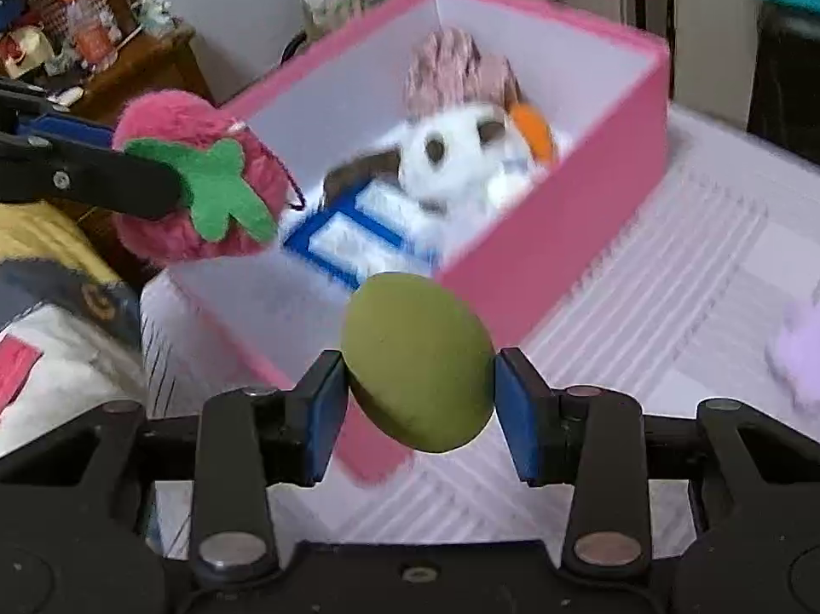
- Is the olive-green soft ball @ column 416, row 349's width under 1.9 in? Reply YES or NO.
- YES
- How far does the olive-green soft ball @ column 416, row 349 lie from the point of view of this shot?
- Depth: 12.9 cm.
